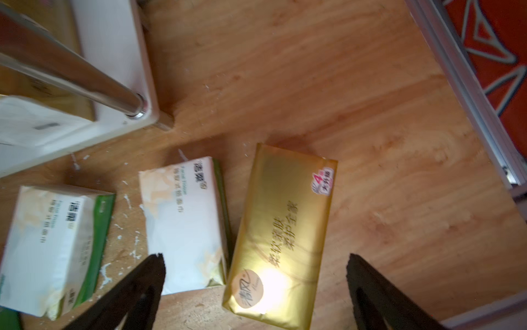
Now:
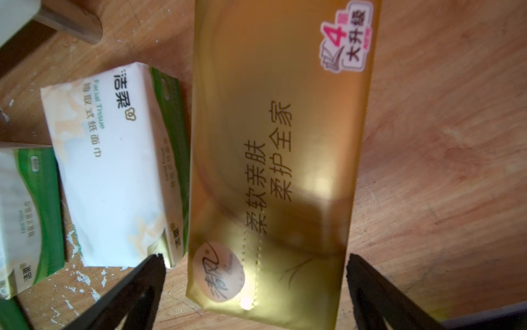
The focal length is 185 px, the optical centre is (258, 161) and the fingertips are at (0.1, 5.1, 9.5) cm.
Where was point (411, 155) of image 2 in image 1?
[358, 226]
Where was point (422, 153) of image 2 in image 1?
[364, 225]
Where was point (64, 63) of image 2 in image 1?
[140, 138]
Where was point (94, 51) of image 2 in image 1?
[165, 135]
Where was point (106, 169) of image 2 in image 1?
[185, 220]
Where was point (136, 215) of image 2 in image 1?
[203, 248]
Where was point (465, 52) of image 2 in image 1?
[381, 174]
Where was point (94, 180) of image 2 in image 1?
[173, 227]
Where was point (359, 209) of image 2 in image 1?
[329, 258]
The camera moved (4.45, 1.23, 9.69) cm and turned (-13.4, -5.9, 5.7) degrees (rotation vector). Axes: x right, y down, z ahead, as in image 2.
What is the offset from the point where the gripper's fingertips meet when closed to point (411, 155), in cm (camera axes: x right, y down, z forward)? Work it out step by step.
In image 1: (358, 226)
Lens distortion: small
With the camera's turn undone = (358, 226) rotated by (13.4, 5.9, -5.7) degrees = (383, 172)
Disparity in x = 383 - 411 = -28 px
Pixels from centre = 383 - 258 = 125 px
Depth = (focal length * move right - pixels from centre * move ahead) / disparity = (185 * 4.45 - 125 * 9.69) / (-28) = (823.25 - 1211.25) / (-28) = -388 / (-28) = 13.9 cm
Right of the camera = (x - centre x) * depth / focal length = (411 - 258) * 13.9 / 185 = 11.5 cm
Down from the camera = (y - centre y) * depth / focal length = (155 - 161) * 13.9 / 185 = -0.5 cm
Offset = (right, down, depth) - fingertips = (11.5, -0.5, 13.9) - (0.1, 5.1, 9.5) = (11.4, -5.6, 4.4) cm
Between the fingers? no
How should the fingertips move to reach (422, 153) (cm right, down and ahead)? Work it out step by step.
In image 1: (364, 225)
Lens distortion: small
With the camera's turn undone = (364, 225) rotated by (13.4, 5.9, -5.7) degrees = (389, 170)
Disparity in x = 389 - 422 = -33 px
Pixels from centre = 389 - 258 = 131 px
Depth = (focal length * move right - pixels from centre * move ahead) / disparity = (185 * 4.45 - 131 * 9.69) / (-33) = (823.25 - 1269.39) / (-33) = -446.14 / (-33) = 13.5 cm
Right of the camera: about 12.1 cm
Down from the camera: about -0.5 cm
Offset = (right, down, depth) - fingertips = (12.1, -0.5, 13.5) - (0.1, 5.1, 9.5) = (12.0, -5.6, 4.0) cm
Between the fingers? no
